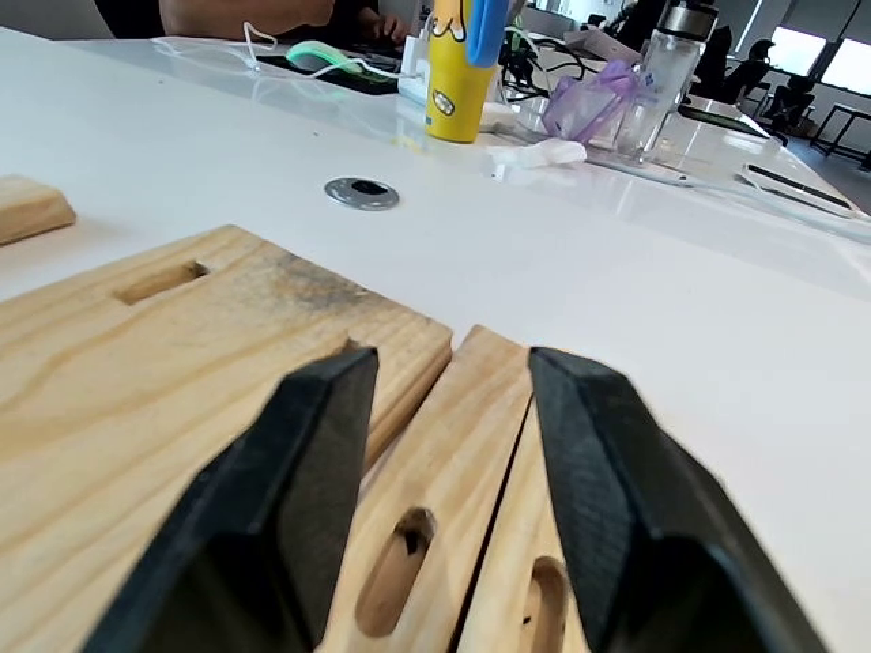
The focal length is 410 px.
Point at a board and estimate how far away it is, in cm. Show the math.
Location: (422, 520)
Edges: (374, 481), (490, 518)
Size in the image = sqrt((490 - 374)^2 + (518 - 481)^2) = 122 px
Real size: about 3.5 cm
Distance = focal length * real size / size in the image = 410 * 3.5 / 122 = 11.8 cm
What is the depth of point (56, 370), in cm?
12.4
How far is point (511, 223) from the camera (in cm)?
34.6
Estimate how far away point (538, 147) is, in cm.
52.3
